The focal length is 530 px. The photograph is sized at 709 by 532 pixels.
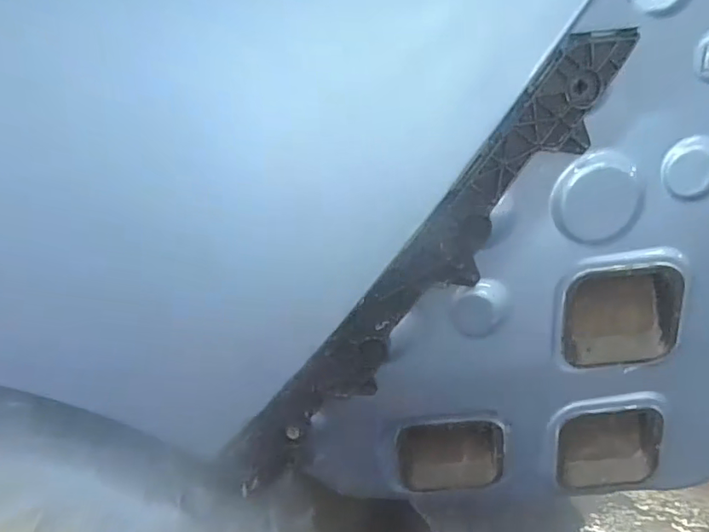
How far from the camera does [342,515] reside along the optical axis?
1.067 metres

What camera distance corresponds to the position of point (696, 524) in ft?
3.471

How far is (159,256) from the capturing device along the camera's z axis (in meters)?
0.914

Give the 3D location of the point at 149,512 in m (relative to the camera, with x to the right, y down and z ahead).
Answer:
(-0.181, 0.220, 0.488)

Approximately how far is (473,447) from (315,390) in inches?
7.13

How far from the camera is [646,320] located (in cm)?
40.4

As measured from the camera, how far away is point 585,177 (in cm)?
35.0

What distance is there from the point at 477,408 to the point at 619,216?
0.619 feet

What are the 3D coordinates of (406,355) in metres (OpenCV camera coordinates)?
(0.039, 0.067, 0.389)

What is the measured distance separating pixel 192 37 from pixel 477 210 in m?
0.707

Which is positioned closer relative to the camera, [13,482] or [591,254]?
[591,254]

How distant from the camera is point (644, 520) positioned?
3.558 feet

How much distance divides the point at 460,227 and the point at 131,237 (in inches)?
27.57

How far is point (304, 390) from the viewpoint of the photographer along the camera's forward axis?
374 millimetres

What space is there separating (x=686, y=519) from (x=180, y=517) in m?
1.091

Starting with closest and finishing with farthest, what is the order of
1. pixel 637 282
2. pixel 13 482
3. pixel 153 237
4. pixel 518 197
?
pixel 518 197, pixel 637 282, pixel 13 482, pixel 153 237

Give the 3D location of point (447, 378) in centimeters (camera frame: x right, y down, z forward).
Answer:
(7.4, 8.9, 41.0)

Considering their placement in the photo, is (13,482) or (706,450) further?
(13,482)

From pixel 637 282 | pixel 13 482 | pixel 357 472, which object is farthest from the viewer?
pixel 13 482

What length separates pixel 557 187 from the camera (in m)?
0.349

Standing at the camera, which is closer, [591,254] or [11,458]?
[591,254]

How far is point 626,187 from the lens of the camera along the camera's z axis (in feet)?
1.148

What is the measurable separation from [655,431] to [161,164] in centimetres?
77.0
